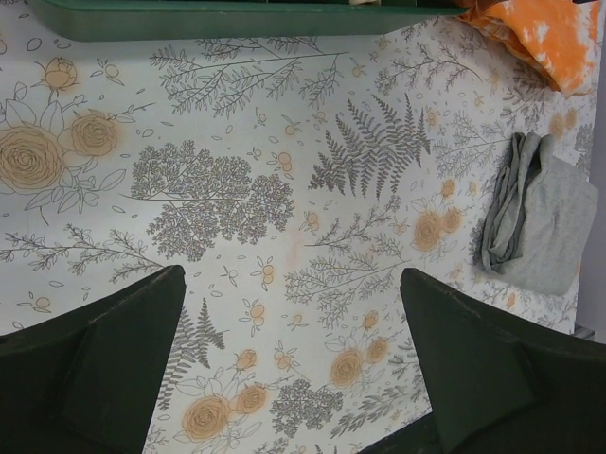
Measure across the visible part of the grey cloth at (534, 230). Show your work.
Real size ≈ 17.2 cm
Edge pixels: (518, 285), (557, 159)
Size in pixels = sqrt((557 - 518)^2 + (285 - 159)^2) = 132 px
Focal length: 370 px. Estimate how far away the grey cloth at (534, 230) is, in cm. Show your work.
Distance from the camera = focal length * real size / size in pixels = 370 * 17.2 / 132 = 48.2 cm
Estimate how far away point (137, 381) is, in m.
0.107
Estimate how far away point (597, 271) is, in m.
0.635
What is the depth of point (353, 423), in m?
0.400
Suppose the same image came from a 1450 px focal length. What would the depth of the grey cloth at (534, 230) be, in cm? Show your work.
Distance from the camera = focal length * real size / size in pixels = 1450 * 17.2 / 132 = 188.9 cm
